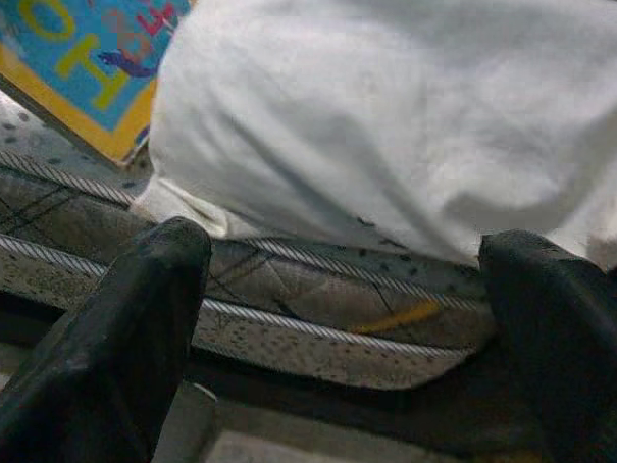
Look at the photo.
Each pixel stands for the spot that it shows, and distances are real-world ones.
Distance (pixel (x=68, y=92), pixel (x=70, y=267)): 13.5 cm
relative depth pixel (x=220, y=194) wrt pixel (x=558, y=13): 8.0 cm
distance camera to pixel (x=68, y=92): 27.0 cm
